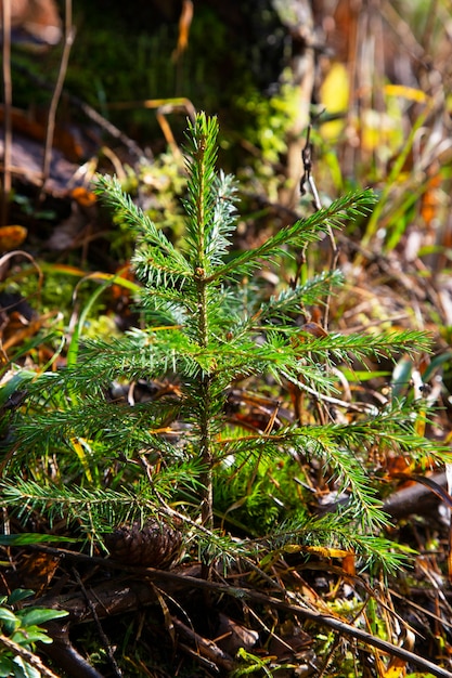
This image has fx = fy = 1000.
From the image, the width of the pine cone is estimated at 3.9 centimetres.
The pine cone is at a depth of 82.3 centimetres.
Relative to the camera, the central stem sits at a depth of 80.7 centimetres.
